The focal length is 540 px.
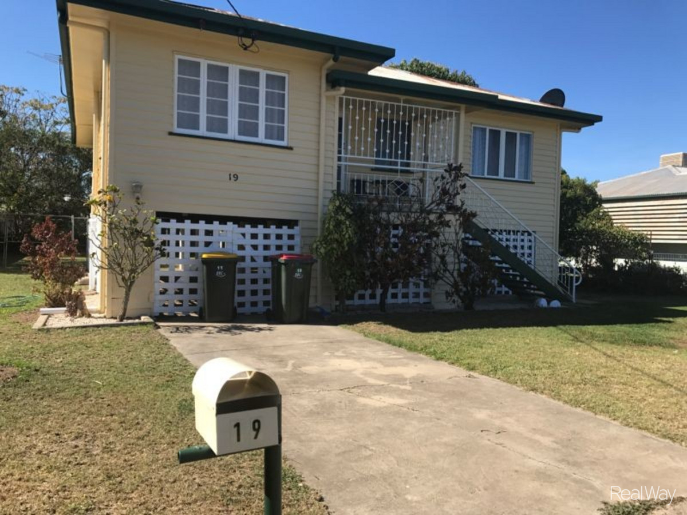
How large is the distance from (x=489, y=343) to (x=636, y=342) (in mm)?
2424

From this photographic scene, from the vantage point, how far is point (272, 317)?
9633 millimetres

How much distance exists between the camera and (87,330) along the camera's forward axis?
26.0 ft

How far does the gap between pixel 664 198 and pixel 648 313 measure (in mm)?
11952

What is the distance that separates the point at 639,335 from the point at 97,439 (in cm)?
834

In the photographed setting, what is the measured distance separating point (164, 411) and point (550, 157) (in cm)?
1303

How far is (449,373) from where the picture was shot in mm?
6172

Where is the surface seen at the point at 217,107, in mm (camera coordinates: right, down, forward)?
(-2316, -2747, 9852)

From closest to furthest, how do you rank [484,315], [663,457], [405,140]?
[663,457] < [484,315] < [405,140]

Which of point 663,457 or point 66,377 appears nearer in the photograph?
point 663,457

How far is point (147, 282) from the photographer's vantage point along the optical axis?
30.5 ft

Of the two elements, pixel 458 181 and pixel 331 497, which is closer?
pixel 331 497

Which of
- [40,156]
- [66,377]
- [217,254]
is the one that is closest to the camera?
[66,377]

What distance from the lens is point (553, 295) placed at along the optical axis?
12492mm

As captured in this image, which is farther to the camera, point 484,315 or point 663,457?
point 484,315

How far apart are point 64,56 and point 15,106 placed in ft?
63.9

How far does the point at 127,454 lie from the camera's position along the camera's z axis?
361 centimetres

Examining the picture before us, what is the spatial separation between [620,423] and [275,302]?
19.8ft

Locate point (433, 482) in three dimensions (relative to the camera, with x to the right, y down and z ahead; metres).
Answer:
(0.58, 1.44, 3.44)

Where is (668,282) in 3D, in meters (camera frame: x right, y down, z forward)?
(9.94, 0.76, 16.39)

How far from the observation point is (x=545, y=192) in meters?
14.6

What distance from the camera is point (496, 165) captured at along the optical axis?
14.1 meters

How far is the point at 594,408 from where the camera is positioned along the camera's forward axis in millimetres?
4984
